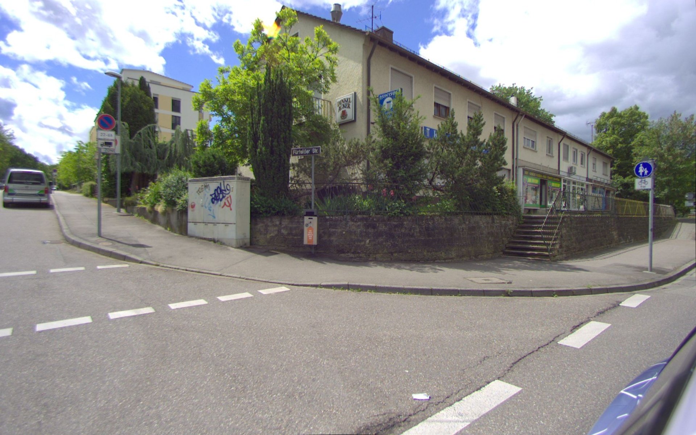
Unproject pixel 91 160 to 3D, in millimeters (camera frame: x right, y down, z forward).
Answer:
(-23468, -4796, 33523)

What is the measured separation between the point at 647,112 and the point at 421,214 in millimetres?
50565

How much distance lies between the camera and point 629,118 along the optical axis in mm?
46321

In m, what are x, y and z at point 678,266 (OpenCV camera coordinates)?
(9.86, 1.51, 10.58)

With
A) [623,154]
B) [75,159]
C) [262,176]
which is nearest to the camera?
[262,176]

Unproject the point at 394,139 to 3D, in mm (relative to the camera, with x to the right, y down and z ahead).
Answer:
(1448, -1994, 10089)

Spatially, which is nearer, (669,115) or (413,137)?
(413,137)

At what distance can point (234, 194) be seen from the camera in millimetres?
9585

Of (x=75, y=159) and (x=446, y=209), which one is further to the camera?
(x=75, y=159)

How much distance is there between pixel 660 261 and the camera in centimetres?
1144

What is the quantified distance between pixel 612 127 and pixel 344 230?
163ft

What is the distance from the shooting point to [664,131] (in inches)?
1400

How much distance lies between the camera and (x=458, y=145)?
1083cm

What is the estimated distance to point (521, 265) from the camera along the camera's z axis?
971 centimetres

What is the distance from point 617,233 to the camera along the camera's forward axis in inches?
696

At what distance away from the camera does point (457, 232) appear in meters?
10.7

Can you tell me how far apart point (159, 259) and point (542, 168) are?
24.6 metres

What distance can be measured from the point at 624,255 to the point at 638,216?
1180 cm

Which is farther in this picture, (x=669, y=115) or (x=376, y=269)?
(x=669, y=115)

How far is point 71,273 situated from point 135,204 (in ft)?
33.9

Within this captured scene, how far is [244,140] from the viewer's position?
11.8 metres

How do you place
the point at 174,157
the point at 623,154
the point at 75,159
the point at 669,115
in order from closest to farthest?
1. the point at 174,157
2. the point at 669,115
3. the point at 623,154
4. the point at 75,159

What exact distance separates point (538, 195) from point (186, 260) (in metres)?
24.1
